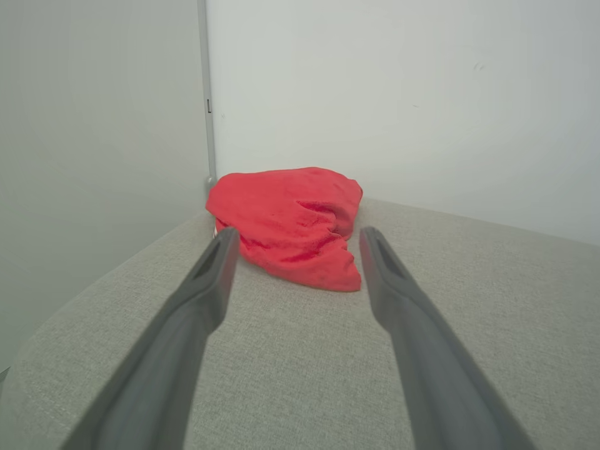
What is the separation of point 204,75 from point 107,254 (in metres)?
0.497

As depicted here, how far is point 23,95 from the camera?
43.9cm

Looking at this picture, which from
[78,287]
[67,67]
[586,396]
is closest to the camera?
[586,396]

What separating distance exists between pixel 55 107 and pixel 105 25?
17.4 centimetres

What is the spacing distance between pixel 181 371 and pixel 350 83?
73.4 centimetres

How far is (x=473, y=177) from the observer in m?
0.677

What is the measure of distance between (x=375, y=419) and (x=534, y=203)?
660 mm

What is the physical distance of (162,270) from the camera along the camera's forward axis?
35.9 centimetres

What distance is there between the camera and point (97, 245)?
0.621m

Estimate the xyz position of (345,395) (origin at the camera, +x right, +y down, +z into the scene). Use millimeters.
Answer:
(34, 130, 233)

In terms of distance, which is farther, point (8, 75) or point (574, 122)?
point (574, 122)

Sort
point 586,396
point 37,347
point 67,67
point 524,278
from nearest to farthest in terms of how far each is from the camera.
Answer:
point 586,396 < point 37,347 < point 524,278 < point 67,67

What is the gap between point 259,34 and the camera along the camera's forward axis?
720 mm

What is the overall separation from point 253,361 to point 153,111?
0.618m

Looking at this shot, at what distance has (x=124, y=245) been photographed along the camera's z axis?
0.687 metres

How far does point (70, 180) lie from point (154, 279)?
1.106 feet

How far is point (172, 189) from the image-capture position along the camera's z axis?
0.787 meters

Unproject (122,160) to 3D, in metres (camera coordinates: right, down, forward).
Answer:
(-0.362, -0.131, 0.629)

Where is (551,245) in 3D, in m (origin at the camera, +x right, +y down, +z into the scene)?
(0.365, 0.030, 0.426)

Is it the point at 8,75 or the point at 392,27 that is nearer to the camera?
the point at 8,75

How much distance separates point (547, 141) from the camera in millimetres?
596

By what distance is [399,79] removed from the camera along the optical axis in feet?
2.136

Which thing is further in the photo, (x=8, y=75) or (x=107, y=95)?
(x=107, y=95)
